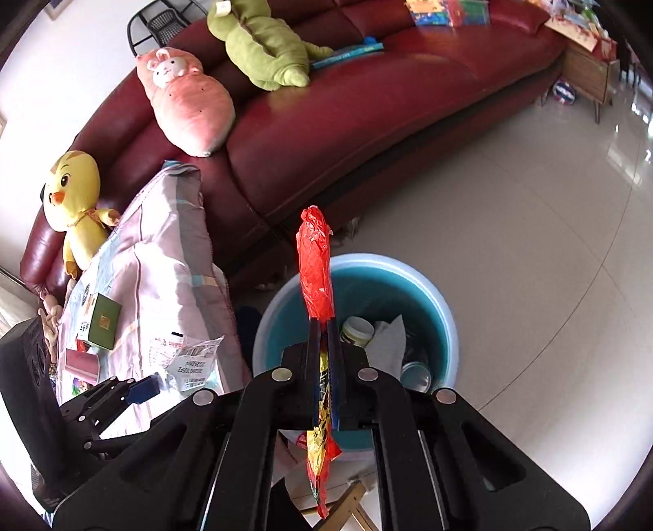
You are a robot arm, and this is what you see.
I want to know how far pixel (428,429) is from the camera. (Unit: inches) Just the number.
2.4
is pixel (324,442) nearer to camera compared to pixel (237,161)
Yes.
In this picture, how far from the camera is pixel (146,194) (inches)? Just the number.
18.8
Would you say pixel (266,220) is behind pixel (443,201), depth-wise, from the camera's view?
No.
Depth reading at pixel (221,161) (inches)? Just the number.
23.7
Straight-line distance, pixel (443,201) to pixel (237,161) (inches)? Just the number.
25.2
how far apart pixel (221,161) and pixel (324,442)
(Unit: inches) Just the number.
26.6
